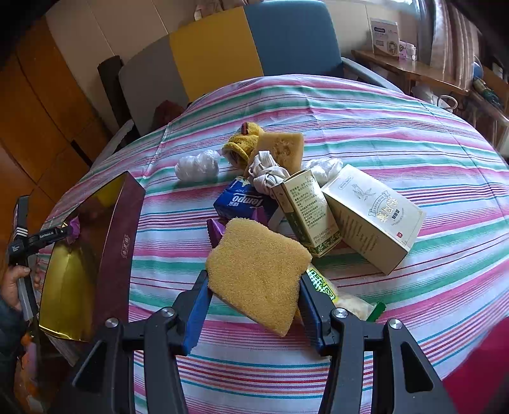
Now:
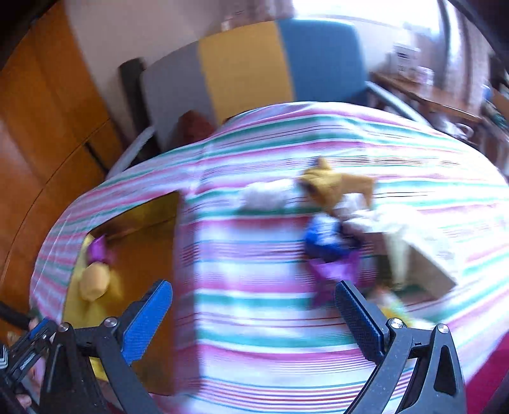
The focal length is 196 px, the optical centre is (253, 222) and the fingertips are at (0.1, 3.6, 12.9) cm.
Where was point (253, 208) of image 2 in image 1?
[185, 181]
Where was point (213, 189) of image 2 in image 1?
[161, 169]
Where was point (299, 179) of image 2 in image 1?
[225, 147]
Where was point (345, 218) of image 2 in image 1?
[255, 176]
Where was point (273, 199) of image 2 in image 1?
[200, 169]
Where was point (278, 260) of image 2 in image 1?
[199, 226]
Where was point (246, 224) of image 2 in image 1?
[180, 196]
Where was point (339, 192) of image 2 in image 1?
[253, 153]
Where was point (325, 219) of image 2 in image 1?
[242, 182]
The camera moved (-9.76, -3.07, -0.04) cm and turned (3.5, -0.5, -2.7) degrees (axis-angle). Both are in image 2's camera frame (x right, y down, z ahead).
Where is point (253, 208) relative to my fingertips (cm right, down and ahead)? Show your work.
Match in image 1: (185, 181)
Lens distortion: small
Without the rotation = (185, 181) rotated by (-3.5, 0.5, 2.7) degrees = (189, 190)
Shift in x = 189 − 253 = -64 px
Pixels from centre = 189 − 253 = -64 px
Depth = (focal length × move right − pixels from centre × move ahead) ÷ shift = (196 × (-9.76) − (-64) × (-0.04)) ÷ (-64) = (-1912.96 − 2.56) ÷ (-64) = -1915.52 ÷ (-64) = 29.9 cm
Right of the camera = (x − centre x) × depth ÷ focal length = (253 − 253) × 29.9 ÷ 196 = 0.0 cm
Down from the camera = (y − centre y) × depth ÷ focal length = (208 − 222) × 29.9 ÷ 196 = -2.1 cm
From the fingertips = (right, down, depth) − fingertips = (0.0, -2.1, 29.9) − (0.1, 3.6, 12.9) = (-0.1, -5.7, 17.0) cm
Between the fingers? no
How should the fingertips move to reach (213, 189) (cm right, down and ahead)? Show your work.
Match in image 1: (161, 169)
Lens distortion: too large to triangulate
Estimated depth ≈ 34.6 cm
Right of the camera ≈ -7.1 cm
Down from the camera ≈ -6.0 cm
From the fingertips = (right, down, depth) − fingertips = (-7.1, -6.0, 34.6) − (0.1, 3.6, 12.9) = (-7.2, -9.6, 21.7) cm
Between the fingers? no
